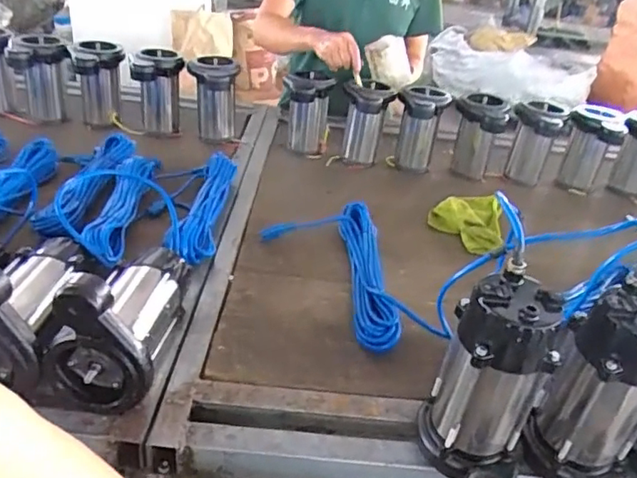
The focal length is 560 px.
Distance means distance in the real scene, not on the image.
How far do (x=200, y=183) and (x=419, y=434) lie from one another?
0.686 m

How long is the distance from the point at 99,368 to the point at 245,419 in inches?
7.31

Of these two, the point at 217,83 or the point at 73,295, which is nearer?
the point at 73,295

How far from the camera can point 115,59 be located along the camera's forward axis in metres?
1.349

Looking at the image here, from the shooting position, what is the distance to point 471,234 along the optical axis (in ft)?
3.643

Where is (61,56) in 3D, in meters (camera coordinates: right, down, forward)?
(-0.603, -0.430, 1.326)

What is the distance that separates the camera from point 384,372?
2.591ft

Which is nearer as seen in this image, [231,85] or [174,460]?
[174,460]

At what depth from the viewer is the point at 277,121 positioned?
1.570 meters

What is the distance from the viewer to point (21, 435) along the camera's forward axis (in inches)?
12.32

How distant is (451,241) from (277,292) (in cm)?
39.9

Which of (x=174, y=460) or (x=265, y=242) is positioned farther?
(x=265, y=242)

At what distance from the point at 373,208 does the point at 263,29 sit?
1.980 feet

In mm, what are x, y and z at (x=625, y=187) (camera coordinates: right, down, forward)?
(772, -130, 1419)

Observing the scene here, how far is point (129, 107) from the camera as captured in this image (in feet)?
5.204

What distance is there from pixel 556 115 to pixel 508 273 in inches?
34.76

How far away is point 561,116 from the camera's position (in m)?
1.312

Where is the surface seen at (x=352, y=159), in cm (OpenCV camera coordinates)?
(8.2, -19.4, 137.6)

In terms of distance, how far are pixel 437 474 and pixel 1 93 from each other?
4.698ft

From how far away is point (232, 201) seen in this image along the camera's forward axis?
1.144m

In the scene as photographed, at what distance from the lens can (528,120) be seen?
1.342m

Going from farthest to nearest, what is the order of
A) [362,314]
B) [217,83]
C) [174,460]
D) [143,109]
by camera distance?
[143,109] → [217,83] → [362,314] → [174,460]

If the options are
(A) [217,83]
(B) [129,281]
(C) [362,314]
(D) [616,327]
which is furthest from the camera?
(A) [217,83]
